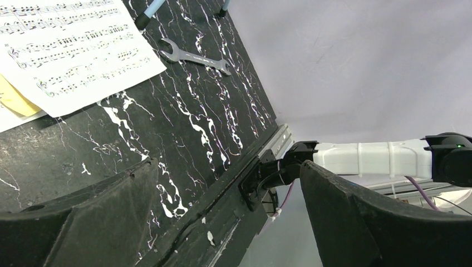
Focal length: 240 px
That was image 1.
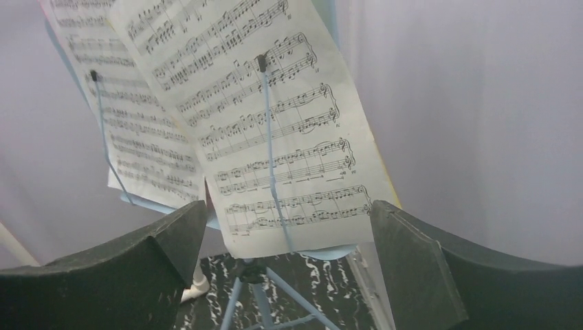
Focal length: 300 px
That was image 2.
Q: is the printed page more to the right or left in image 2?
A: left
